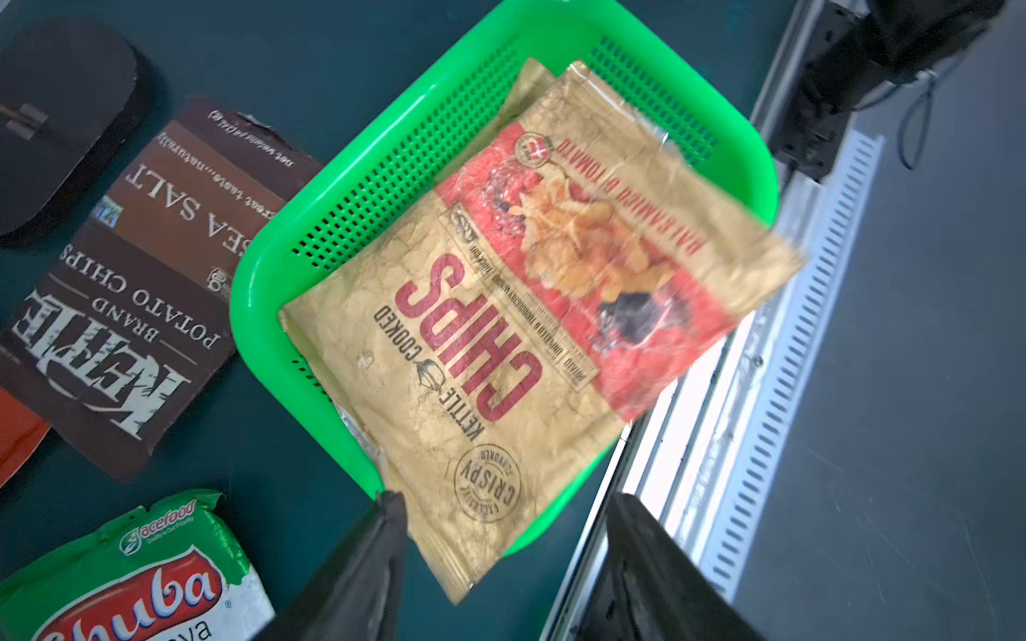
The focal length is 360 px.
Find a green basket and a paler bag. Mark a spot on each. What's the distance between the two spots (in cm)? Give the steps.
Green basket: pixel (382, 170), depth ≈ 27.3 cm
Paler bag: pixel (546, 290), depth ≈ 25.4 cm
Gap across the image ≈ 15.0 cm
Depth gap = 27.3 - 25.4 = 1.9 cm
Straight-line distance = sqrt(gap across the image^2 + depth gap^2) = sqrt(15.0^2 + 1.9^2) = 15.1 cm
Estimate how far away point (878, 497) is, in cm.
35.3
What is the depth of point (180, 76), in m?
0.344
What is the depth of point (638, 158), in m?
0.254
